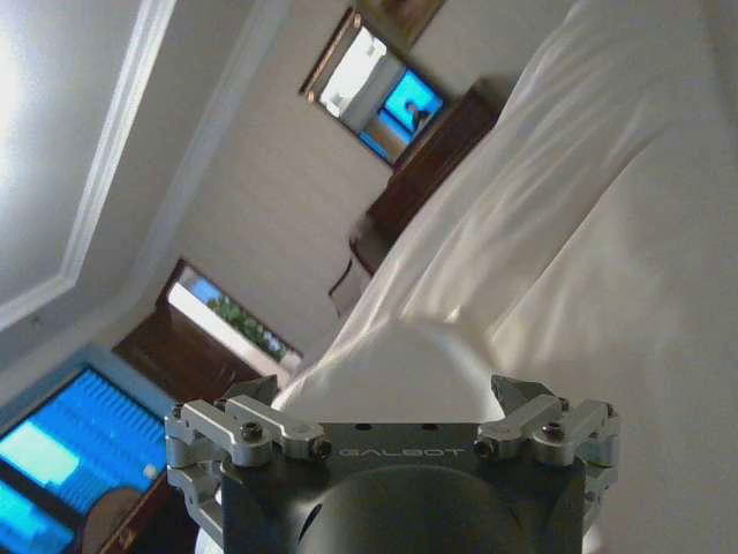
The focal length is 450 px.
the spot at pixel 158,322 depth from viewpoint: 5.12 m
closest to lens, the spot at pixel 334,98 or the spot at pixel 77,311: the spot at pixel 334,98
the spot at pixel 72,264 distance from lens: 3.84 m
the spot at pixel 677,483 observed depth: 0.25 m
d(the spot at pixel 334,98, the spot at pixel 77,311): 3.31 m
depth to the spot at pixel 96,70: 2.57 m
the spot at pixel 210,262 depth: 4.69 m
